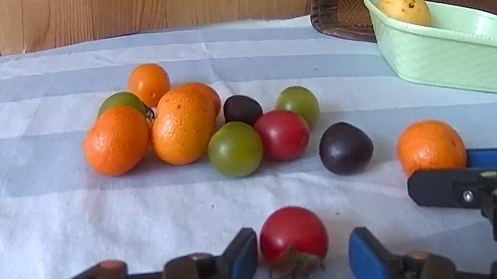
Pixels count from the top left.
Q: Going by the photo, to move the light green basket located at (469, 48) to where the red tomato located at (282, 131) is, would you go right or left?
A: left
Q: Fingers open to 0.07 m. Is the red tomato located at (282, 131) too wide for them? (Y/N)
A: N
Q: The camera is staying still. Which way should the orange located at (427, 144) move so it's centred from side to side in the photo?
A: left
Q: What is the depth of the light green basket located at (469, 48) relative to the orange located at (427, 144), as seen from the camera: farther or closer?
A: farther
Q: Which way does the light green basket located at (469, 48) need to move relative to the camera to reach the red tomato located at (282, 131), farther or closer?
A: closer
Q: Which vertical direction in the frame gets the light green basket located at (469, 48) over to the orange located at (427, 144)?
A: down
